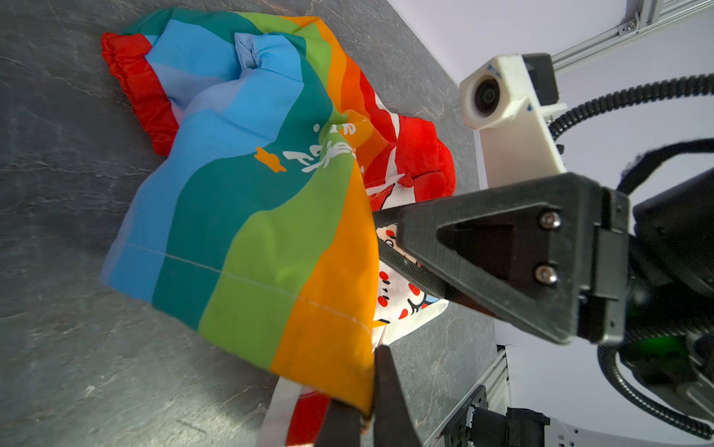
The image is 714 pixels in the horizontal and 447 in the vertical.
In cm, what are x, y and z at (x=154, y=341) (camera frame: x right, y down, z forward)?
(-13.8, 7.5, 16.7)

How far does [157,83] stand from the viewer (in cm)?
16.9

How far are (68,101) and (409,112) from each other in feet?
1.450

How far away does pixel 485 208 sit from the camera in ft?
0.334

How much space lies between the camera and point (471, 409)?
48.4 centimetres

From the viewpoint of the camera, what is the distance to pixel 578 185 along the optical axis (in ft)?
0.336

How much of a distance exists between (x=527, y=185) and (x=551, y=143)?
0.185ft

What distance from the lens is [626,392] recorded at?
16.1cm

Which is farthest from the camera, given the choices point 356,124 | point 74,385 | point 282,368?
point 356,124

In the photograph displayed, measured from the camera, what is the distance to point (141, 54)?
0.533 ft

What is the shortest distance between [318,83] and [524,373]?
0.850 metres

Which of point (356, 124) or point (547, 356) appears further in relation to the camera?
point (547, 356)

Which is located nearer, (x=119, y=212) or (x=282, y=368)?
(x=282, y=368)

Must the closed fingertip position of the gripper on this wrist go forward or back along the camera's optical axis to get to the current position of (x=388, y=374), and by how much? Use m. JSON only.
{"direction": "back", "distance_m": 0.018}

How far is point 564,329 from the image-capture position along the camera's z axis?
0.099 m

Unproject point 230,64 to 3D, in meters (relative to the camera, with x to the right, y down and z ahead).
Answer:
(-0.107, -0.119, 0.204)

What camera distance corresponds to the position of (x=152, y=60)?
0.544 ft

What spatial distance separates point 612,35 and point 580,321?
84.9 cm

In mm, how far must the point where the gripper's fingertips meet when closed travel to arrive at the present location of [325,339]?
28

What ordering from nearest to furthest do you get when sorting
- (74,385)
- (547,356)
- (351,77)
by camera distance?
(74,385)
(351,77)
(547,356)

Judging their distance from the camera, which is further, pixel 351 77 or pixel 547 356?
pixel 547 356

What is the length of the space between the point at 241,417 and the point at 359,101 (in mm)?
327

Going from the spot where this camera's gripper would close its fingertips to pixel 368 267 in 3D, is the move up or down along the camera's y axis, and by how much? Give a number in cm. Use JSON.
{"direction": "up", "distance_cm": 3.5}

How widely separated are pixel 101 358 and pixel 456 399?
1.704 feet

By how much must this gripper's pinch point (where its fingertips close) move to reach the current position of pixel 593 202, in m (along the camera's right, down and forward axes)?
(0.098, -0.058, 0.011)

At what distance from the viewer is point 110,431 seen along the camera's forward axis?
147 mm

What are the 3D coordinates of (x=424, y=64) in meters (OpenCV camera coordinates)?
(0.142, -0.327, 0.562)
